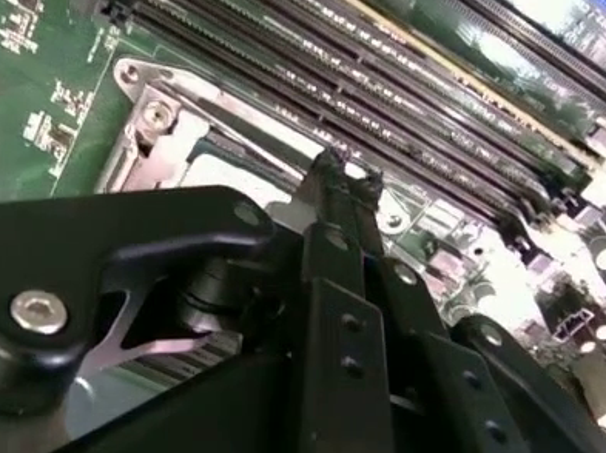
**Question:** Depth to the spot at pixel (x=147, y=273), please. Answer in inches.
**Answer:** 3.7

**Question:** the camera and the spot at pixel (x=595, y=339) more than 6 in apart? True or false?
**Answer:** True.

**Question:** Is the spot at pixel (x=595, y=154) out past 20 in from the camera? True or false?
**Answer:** False.

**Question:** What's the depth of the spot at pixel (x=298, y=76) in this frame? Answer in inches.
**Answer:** 6.9

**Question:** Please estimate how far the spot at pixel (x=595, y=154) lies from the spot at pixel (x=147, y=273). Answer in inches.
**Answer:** 5.3

